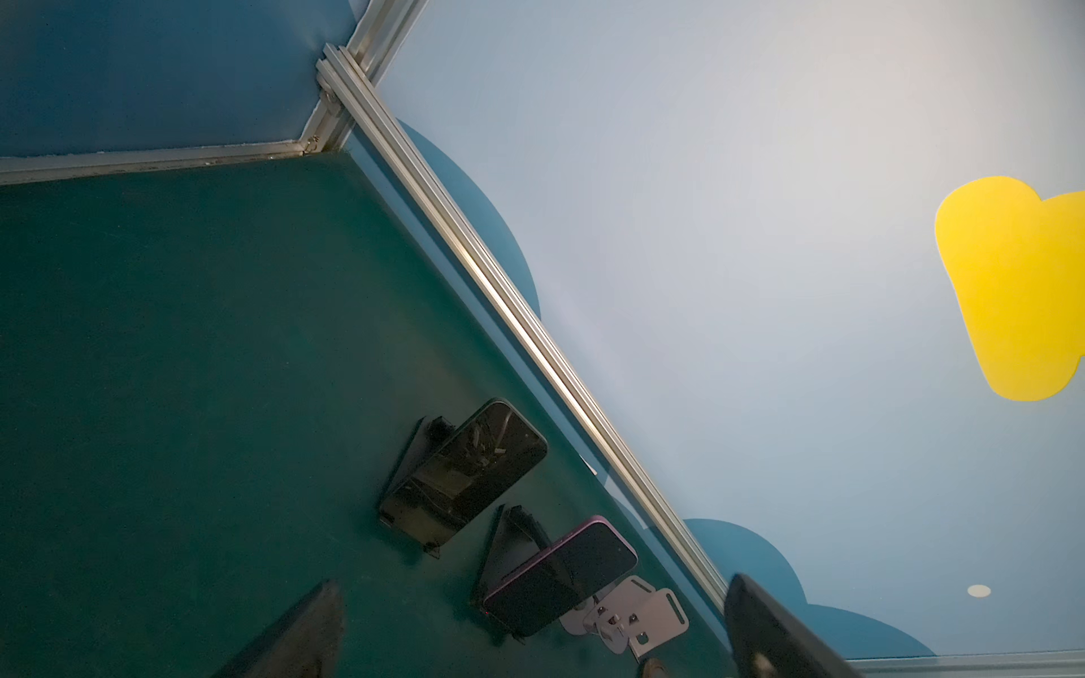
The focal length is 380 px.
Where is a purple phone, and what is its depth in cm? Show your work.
Pixel: (589, 556)
Opposite edges: (496, 619), (621, 536)
Size in the image = sqrt((621 - 496)^2 + (619 - 536)^2) = 150 px
True size: about 14.4 cm
Depth = focal length * true size / size in the image = 380 * 14.4 / 150 = 36.5 cm
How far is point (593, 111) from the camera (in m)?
0.421
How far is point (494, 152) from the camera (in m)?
0.472
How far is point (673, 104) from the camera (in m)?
0.396
